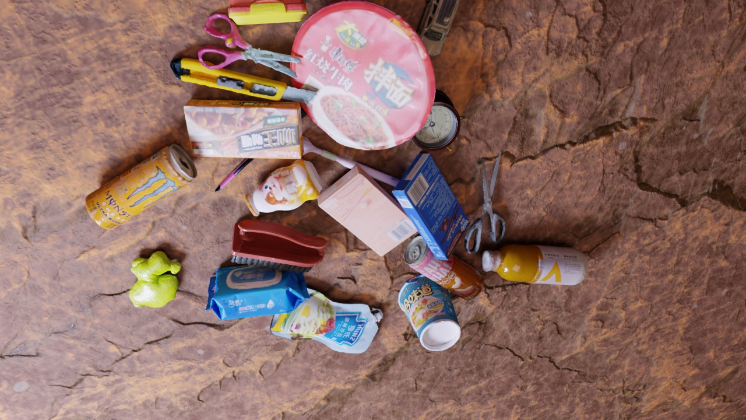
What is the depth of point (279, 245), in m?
0.80
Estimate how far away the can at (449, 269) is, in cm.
91.8
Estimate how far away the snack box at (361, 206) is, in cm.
83.9
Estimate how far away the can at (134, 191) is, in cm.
74.0
